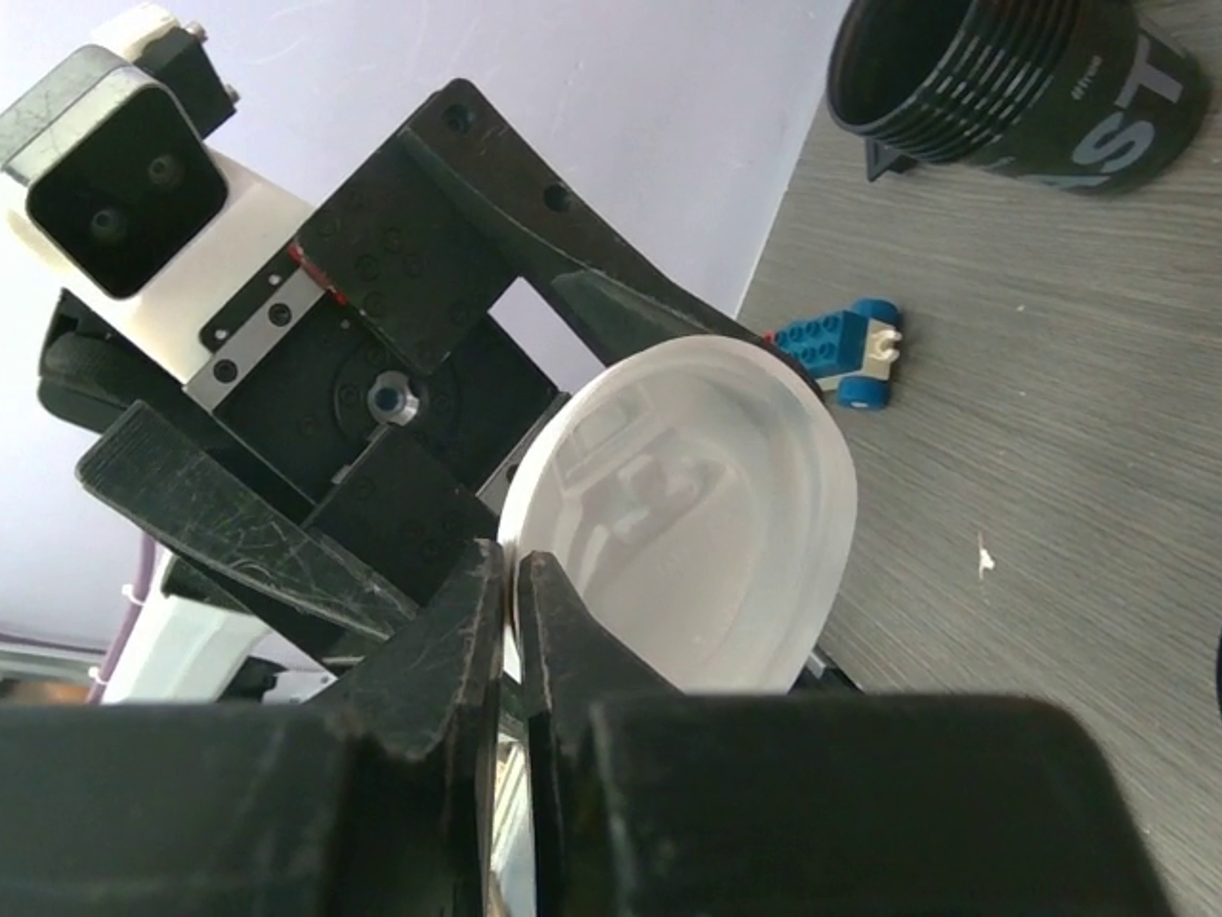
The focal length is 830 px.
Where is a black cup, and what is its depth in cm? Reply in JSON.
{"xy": [1045, 90], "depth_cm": 31.0}
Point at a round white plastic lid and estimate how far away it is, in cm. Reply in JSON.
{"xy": [686, 478], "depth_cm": 16.4}
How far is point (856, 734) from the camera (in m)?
0.03
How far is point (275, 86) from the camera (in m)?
0.60
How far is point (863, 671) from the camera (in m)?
0.46
